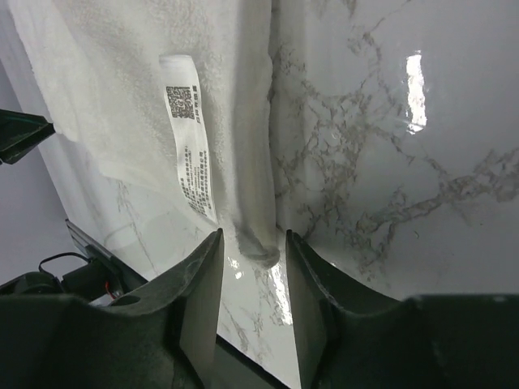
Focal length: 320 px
The tag at (182, 97) sits 7.3 centimetres from the gripper's fingertips.
For alignment with the white towel at (94, 50), the direction of travel is left.
